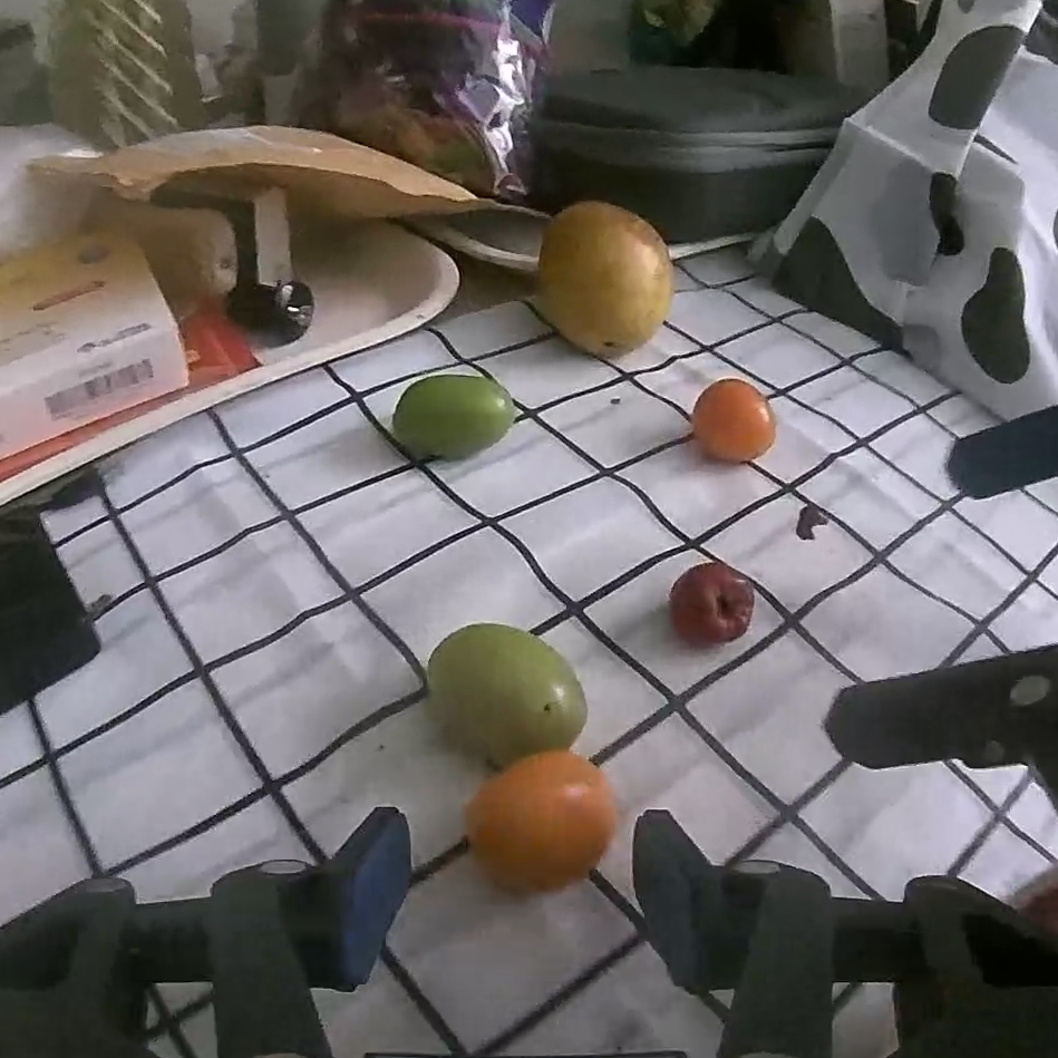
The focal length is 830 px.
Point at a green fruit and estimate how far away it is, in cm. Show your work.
Location: (506, 698)
Endpoints: (431, 713), (572, 670)
Size in the image = √((572 − 431)² + (713 − 670)²) = 147 px
Physical size ≈ 3.3 cm
Distance = focal length × physical size ÷ size in the image = 830 × 3.3 ÷ 147 = 18.6 cm
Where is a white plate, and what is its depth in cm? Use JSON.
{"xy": [376, 281], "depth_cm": 32.6}
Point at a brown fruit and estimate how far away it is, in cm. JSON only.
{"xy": [605, 261], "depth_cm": 28.0}
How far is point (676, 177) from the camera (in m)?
0.318
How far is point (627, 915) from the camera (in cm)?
16.9
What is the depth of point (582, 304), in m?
0.288
